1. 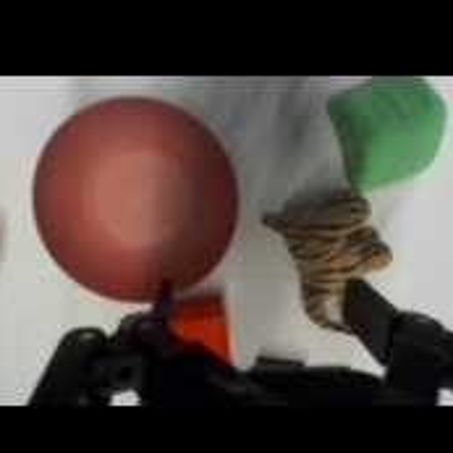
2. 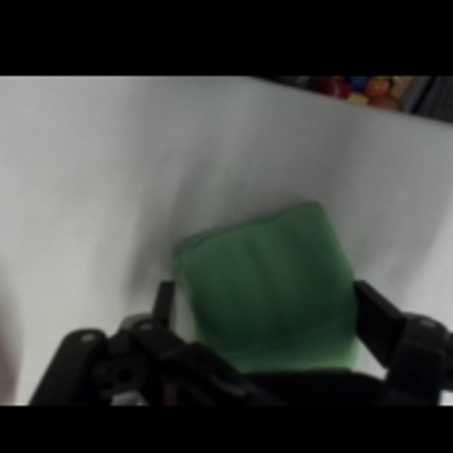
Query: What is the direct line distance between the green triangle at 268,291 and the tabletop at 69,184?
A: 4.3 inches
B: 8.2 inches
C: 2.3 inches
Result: A: 4.3 inches
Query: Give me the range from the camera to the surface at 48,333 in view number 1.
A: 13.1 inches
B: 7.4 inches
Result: A: 13.1 inches
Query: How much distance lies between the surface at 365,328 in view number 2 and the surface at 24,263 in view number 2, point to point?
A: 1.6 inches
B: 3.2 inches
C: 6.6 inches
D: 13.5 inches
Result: C: 6.6 inches
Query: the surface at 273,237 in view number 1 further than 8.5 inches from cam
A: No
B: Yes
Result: B: Yes
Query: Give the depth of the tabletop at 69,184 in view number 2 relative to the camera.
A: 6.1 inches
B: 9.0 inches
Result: A: 6.1 inches
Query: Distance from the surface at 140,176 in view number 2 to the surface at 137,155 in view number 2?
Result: 0.4 inches
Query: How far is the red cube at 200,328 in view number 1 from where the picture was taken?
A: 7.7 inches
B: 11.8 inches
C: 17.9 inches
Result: B: 11.8 inches
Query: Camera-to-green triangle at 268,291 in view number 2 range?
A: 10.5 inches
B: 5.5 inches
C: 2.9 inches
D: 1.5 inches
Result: B: 5.5 inches
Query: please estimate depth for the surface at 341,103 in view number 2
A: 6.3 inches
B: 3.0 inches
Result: A: 6.3 inches
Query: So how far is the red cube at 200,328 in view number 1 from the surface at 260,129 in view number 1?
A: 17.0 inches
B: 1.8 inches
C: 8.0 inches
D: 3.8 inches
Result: C: 8.0 inches
